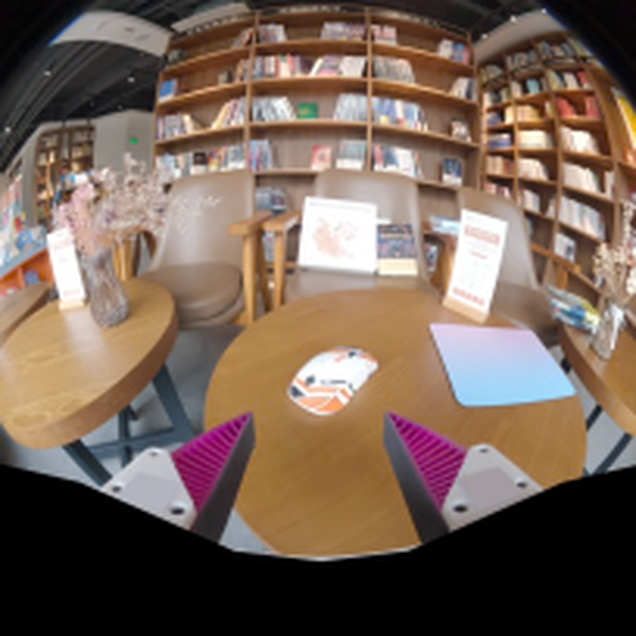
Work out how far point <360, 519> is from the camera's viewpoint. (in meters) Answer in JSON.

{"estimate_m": 0.19}

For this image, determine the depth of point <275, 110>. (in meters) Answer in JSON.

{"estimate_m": 1.48}

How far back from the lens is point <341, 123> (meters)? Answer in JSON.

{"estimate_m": 1.48}

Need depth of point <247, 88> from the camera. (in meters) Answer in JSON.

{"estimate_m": 1.33}

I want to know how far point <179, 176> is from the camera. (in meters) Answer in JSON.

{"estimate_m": 1.74}

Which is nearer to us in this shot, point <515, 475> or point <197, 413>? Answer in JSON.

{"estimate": "point <515, 475>"}

